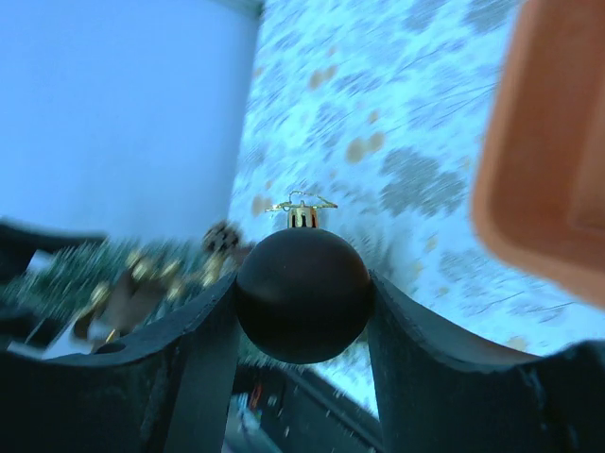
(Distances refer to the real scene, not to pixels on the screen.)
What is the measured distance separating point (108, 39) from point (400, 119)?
0.617 metres

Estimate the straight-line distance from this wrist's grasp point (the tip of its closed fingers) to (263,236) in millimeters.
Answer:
578

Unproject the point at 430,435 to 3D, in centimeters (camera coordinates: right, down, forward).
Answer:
(2.3, 3.8, 6.7)

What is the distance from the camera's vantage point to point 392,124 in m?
0.490

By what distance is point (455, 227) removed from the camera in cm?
40.4

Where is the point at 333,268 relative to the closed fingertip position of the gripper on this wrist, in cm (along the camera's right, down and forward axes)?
(1.1, -0.7, -2.8)

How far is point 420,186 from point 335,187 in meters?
0.155

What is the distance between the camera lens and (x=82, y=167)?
2.424ft

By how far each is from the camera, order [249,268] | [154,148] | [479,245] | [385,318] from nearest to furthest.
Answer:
[385,318]
[249,268]
[479,245]
[154,148]

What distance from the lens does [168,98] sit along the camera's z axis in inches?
31.91

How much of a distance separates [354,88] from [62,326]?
1.600ft

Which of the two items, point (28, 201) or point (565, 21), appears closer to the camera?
point (565, 21)

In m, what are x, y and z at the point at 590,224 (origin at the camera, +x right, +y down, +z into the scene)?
(0.233, -0.005, 0.301)

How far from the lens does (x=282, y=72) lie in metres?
0.728

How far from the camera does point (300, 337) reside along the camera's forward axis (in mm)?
119

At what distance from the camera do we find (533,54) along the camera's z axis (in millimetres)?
265

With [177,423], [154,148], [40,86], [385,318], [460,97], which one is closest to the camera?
[177,423]

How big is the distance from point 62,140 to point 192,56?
1.071ft

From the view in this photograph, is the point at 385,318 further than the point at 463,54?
No

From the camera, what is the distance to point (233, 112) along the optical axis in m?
0.904

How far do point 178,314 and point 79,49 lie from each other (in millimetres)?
816

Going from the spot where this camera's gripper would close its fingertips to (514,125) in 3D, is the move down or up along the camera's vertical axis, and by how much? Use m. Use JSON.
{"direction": "up", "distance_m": 0.097}

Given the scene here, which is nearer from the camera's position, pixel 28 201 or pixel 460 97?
pixel 460 97

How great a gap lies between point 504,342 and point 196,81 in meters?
0.794

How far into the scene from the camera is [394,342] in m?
0.088

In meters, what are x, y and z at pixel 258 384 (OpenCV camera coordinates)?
(-0.087, 0.282, 0.674)

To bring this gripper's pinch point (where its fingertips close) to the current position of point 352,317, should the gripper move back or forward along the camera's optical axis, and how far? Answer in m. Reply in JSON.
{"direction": "back", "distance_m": 0.027}
